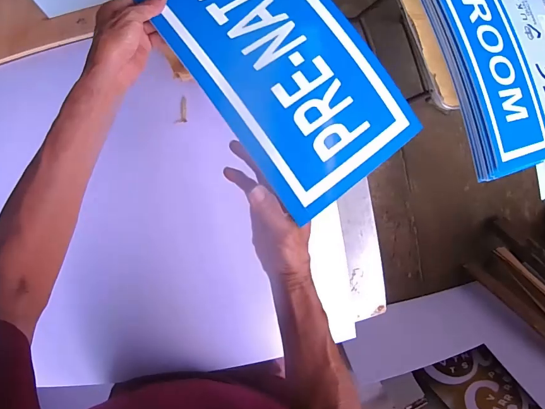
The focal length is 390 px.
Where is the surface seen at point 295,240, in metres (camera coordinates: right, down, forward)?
(0.024, 0.038, 0.408)

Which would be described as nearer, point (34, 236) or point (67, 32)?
point (34, 236)

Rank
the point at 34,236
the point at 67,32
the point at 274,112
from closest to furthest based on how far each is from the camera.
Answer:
1. the point at 34,236
2. the point at 274,112
3. the point at 67,32

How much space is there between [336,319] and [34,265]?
0.475 meters

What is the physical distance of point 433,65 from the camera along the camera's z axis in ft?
2.240

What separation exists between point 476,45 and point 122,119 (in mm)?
678

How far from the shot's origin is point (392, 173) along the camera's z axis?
1.441 meters

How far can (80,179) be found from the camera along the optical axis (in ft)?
1.150

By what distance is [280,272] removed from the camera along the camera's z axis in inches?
16.63

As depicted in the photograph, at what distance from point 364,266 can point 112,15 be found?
551mm

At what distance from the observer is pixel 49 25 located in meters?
0.558

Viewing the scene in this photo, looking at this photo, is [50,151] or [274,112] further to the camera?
[274,112]

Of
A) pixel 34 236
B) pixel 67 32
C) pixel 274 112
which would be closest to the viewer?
pixel 34 236

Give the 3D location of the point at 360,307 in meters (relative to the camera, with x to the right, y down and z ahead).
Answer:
(0.159, 0.182, 0.663)

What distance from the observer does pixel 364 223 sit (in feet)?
2.151

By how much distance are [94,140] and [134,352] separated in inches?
14.58

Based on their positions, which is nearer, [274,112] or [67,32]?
[274,112]

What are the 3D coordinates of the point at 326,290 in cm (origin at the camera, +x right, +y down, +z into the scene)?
(9.0, 13.9, 62.1)

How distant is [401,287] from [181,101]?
3.825 ft

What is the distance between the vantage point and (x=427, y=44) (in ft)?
2.248

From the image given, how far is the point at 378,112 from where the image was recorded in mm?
437

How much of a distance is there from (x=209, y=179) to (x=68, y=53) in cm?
31.2

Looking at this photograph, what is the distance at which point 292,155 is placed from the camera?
41.2 centimetres
